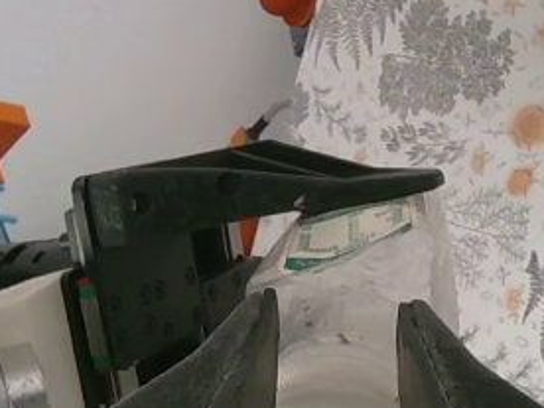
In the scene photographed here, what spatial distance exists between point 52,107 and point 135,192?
0.562 meters

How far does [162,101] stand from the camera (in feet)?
2.676

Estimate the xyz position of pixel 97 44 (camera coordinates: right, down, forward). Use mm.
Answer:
(-167, -154, 769)

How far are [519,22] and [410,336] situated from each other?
0.478 m

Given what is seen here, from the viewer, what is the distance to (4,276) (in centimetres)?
28.7

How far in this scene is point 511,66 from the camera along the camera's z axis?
0.546 meters

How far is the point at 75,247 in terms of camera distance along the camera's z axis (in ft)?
0.811

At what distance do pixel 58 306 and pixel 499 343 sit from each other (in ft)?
1.184

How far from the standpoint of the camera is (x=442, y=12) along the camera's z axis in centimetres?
62.0

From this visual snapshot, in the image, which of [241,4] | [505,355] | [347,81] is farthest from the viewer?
[241,4]

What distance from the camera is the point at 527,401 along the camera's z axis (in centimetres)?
9.1

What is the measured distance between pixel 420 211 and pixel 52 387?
123 millimetres

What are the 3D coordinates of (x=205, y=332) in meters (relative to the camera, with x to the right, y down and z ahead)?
(-0.023, 0.046, 0.283)

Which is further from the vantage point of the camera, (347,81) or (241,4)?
(241,4)

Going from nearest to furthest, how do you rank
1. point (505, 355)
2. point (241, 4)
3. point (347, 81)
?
point (505, 355), point (347, 81), point (241, 4)

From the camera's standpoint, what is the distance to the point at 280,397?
0.142m

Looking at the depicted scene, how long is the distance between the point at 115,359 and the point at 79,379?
13 millimetres

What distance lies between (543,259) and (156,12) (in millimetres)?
471

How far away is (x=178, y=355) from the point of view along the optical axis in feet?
0.906

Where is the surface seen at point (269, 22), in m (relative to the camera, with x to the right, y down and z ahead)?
(-0.002, -0.197, 0.849)

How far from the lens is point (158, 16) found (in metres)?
0.791
